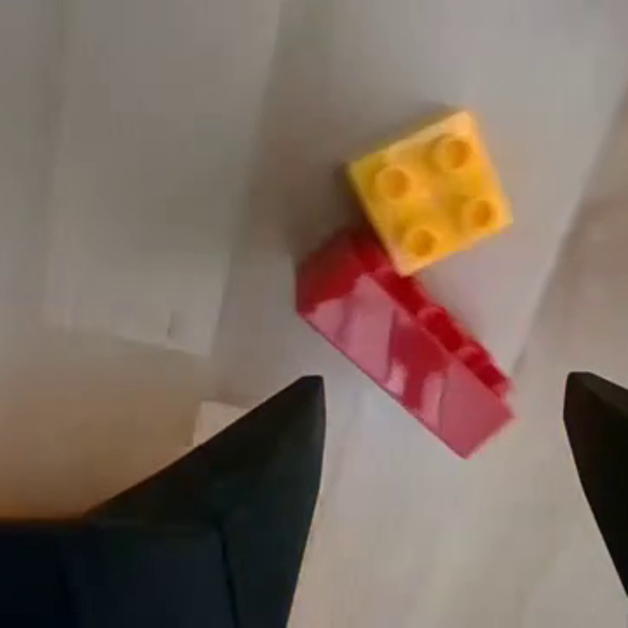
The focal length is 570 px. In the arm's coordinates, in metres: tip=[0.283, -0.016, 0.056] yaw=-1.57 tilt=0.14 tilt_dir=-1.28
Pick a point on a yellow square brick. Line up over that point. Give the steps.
Yellow square brick: pixel (433, 199)
Where the gripper would land: (412, 344)
Offset right in the image ≈ 0.006 m
Offset up in the image ≈ 0.034 m
Image right, in the arm's axes = (cos(yaw), sin(yaw)) = (cos(-1.57), sin(-1.57)) = (0.001, -1.000)
Image up, in the arm's axes = (-sin(yaw), cos(yaw)) = (1.000, 0.001)
Move = offset right × image right + offset up × image up = 0.006 × (0.001, -1.000) + 0.034 × (1.000, 0.001) = (0.034, -0.006) m
New position = tip + move = (0.283, -0.016) + (0.034, -0.006) = (0.317, -0.022) m
Distance to move = √(0.034² + (-0.006)²) = 0.035 m
Lined up before the move (within 0.02 m)? 0.035 ≥ 0.02, so no
